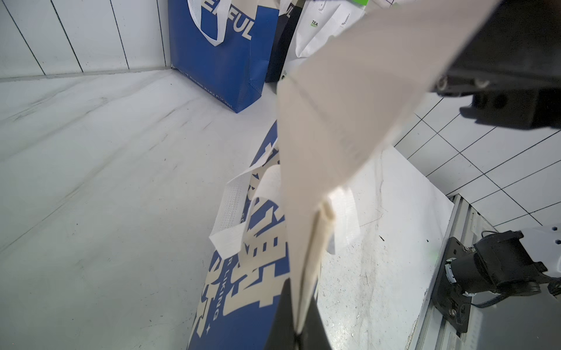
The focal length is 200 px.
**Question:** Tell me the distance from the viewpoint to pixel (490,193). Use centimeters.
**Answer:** Looks like 57.1 centimeters.

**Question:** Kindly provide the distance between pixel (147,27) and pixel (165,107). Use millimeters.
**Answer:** It's about 186 millimeters.

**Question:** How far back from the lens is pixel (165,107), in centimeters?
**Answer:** Roughly 38.3 centimeters from the viewpoint.

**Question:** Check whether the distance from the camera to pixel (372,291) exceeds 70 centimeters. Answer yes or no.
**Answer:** No

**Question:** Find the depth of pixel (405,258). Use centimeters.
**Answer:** Close to 41.5 centimeters.

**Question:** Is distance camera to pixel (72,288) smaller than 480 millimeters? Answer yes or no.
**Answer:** Yes

